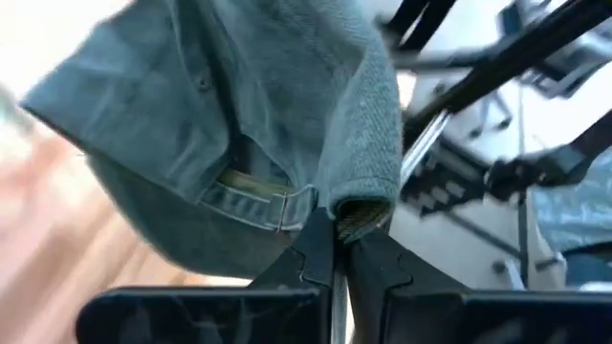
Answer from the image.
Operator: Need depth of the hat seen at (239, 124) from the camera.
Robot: roughly 19.4 centimetres
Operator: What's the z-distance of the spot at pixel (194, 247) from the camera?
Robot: roughly 19.3 centimetres
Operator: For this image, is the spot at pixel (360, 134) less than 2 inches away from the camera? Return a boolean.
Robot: false
